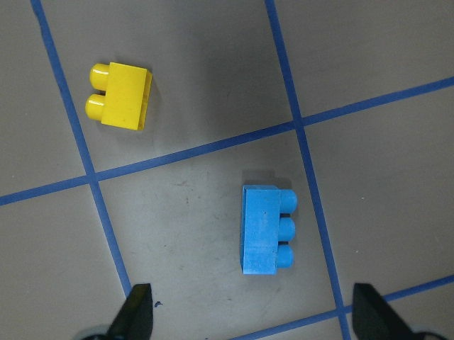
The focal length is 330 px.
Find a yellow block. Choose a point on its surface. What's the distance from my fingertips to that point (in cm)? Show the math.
Where the fingertips would meet: pixel (254, 288), depth ~ 16.0 cm
Yellow block: pixel (125, 83), depth ~ 31.6 cm
Forward = object depth - fingertip depth = 31.6 - 16.0 = 15.6 cm
Right of the fingertips ~ -11.3 cm
Down from the fingertips ~ -14.2 cm
Straight-line distance = sqrt(forward**2 + right**2 + down**2) = sqrt(15.6**2 + (-11.3)**2 + (-14.2)**2) = 23.9 cm
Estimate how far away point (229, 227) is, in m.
0.355
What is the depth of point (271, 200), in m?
0.327
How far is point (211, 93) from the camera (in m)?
0.335
